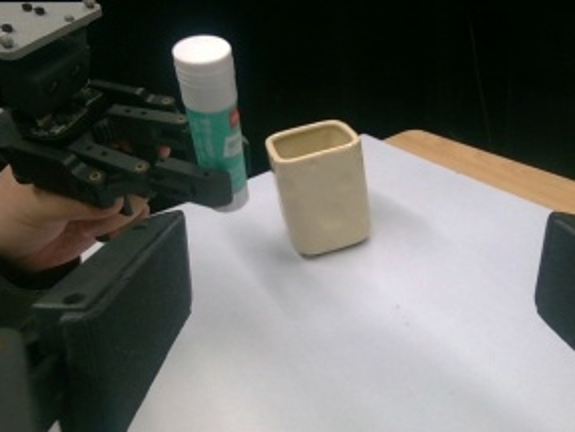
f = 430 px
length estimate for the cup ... 13 cm
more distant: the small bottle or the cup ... the cup
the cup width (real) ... 8 cm
